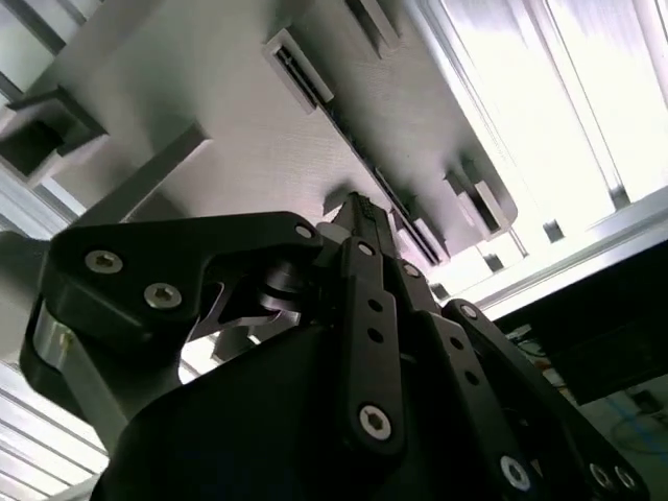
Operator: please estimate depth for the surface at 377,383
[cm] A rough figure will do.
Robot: 7
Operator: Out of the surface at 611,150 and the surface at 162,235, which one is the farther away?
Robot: surface at 611,150
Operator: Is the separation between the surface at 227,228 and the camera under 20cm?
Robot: Yes.
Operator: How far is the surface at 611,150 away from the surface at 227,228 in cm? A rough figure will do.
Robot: 22
